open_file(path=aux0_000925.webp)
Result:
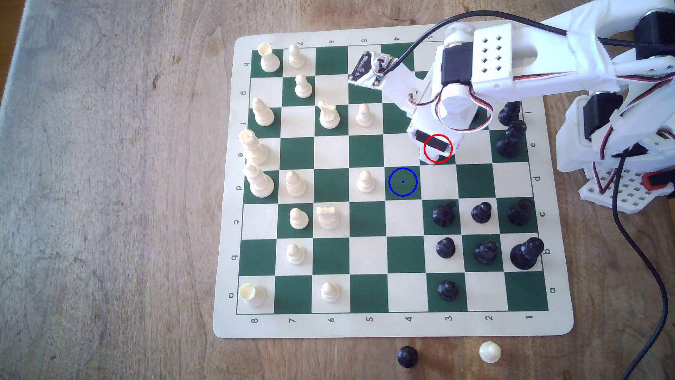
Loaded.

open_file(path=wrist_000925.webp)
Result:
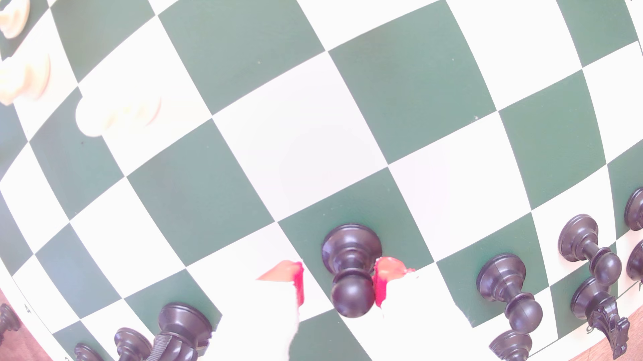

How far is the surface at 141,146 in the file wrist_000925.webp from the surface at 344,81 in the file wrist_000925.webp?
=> 6.5cm
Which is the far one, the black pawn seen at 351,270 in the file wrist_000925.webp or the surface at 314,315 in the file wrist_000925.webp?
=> the surface at 314,315 in the file wrist_000925.webp
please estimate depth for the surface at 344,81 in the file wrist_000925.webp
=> 11.1cm
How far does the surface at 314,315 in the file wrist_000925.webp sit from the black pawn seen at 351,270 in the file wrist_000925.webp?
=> 3.8cm
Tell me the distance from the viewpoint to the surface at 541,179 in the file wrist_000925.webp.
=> 12.2cm
